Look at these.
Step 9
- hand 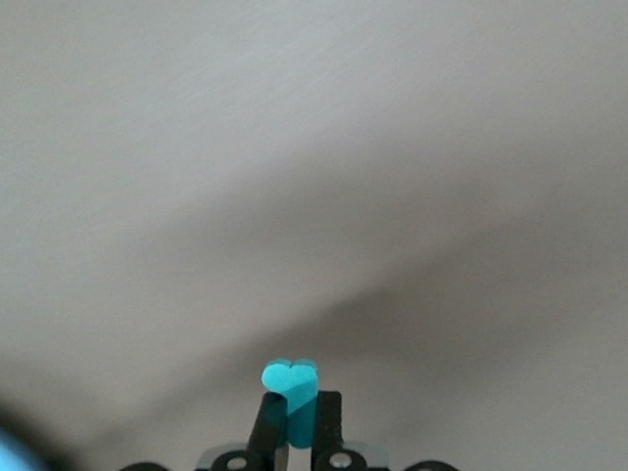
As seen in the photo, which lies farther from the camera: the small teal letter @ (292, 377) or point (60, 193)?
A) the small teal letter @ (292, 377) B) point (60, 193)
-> B
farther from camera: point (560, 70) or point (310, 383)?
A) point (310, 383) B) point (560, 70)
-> B
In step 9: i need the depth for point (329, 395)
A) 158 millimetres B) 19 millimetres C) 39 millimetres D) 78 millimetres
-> A
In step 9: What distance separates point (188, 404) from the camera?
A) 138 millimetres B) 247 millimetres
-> B
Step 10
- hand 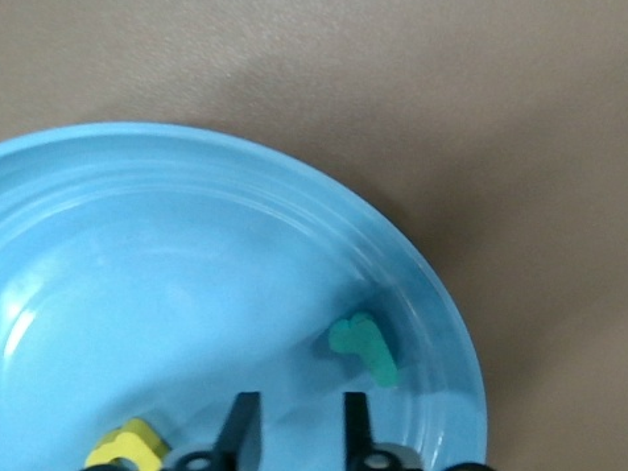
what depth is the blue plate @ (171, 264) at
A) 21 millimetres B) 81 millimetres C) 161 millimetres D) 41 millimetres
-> C
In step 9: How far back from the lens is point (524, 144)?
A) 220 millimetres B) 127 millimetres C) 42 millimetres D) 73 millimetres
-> A
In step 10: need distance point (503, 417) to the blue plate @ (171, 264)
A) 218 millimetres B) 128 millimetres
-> B
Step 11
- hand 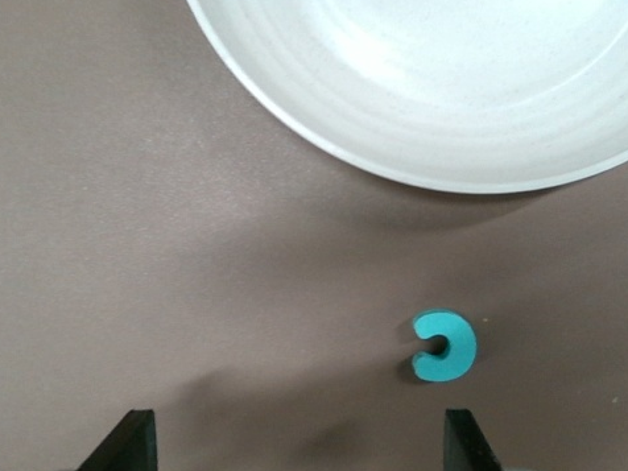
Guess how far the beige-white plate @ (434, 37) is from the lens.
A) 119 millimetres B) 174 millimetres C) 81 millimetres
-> B
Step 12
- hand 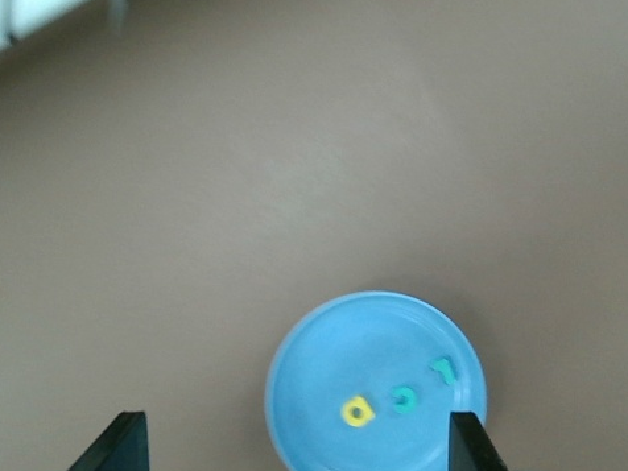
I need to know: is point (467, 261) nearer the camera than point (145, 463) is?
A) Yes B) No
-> B
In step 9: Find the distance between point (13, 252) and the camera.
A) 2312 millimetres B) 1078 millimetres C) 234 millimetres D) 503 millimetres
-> C
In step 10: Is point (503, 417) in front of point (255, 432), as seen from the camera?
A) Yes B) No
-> B
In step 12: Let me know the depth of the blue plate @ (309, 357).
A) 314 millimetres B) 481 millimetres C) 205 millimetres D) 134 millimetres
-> B
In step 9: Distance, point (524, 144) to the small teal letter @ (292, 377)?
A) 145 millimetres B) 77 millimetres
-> A
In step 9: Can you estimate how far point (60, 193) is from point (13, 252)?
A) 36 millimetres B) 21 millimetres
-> A
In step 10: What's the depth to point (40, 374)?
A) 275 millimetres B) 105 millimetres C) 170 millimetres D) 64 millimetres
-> C
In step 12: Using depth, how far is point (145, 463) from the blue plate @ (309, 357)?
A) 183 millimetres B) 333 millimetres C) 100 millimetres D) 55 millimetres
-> B
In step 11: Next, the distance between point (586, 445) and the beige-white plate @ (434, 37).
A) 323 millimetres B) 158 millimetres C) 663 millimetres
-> B
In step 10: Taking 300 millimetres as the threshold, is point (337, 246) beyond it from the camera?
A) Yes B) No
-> B
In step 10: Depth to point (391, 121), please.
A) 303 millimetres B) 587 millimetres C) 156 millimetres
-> C
